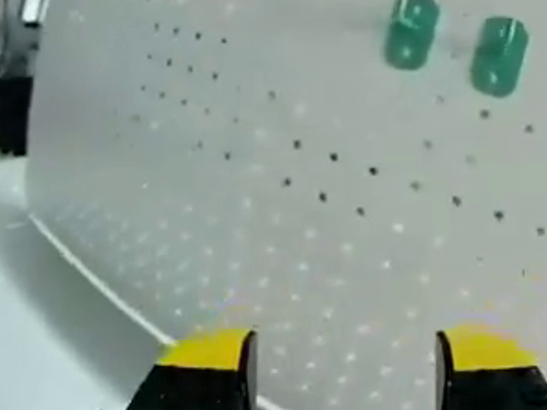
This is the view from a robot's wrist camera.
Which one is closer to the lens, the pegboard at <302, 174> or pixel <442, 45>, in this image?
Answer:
That would be pixel <442, 45>.
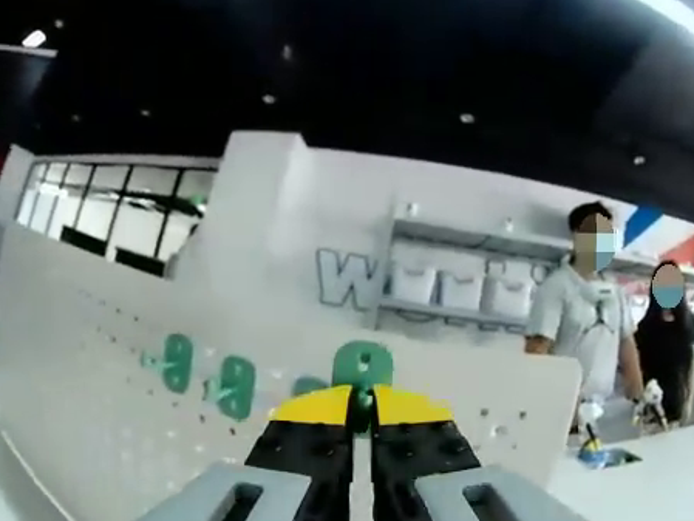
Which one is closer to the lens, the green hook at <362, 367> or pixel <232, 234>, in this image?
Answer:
That would be the green hook at <362, 367>.
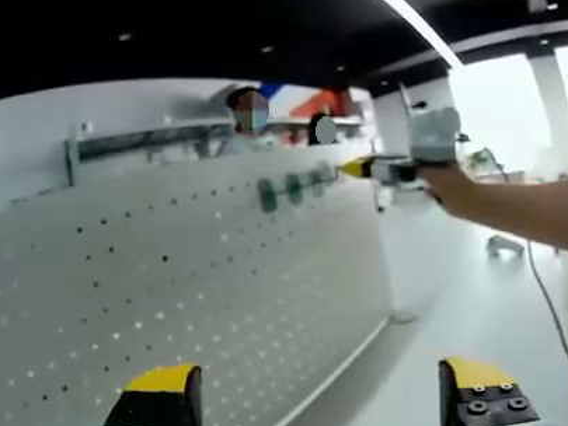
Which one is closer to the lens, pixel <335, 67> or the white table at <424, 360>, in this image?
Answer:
That would be the white table at <424, 360>.
